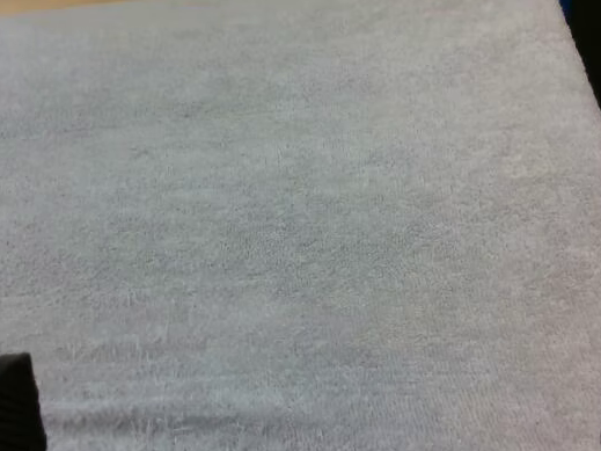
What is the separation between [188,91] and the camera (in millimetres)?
566

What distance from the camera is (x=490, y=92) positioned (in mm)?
511

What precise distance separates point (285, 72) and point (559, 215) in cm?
24.5

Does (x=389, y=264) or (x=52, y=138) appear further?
(x=52, y=138)

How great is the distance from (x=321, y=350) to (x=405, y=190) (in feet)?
0.424

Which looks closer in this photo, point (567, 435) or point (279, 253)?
point (567, 435)

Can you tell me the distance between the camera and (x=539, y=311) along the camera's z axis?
38.0cm

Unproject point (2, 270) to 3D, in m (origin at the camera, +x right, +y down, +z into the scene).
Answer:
(-0.194, 0.029, 0.457)

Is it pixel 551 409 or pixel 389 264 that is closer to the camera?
pixel 551 409

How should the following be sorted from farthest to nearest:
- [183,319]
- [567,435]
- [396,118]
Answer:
[396,118], [183,319], [567,435]

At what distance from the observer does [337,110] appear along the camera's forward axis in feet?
1.712

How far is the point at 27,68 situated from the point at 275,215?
11.98 inches

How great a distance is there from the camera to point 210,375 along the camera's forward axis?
15.02 inches

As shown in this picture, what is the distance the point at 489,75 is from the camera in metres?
0.525

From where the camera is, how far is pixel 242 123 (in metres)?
0.528

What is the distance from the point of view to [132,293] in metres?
0.428

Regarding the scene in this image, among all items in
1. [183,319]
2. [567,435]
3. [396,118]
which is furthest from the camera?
[396,118]

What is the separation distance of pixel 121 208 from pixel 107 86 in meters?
0.151

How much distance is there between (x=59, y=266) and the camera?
17.81 inches

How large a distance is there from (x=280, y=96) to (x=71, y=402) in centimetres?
27.6

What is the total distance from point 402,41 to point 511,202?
195mm

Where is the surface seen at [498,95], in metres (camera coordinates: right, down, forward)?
(0.140, -0.092, 0.508)

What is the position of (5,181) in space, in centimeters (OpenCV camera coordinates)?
(-21.8, -3.2, 51.9)
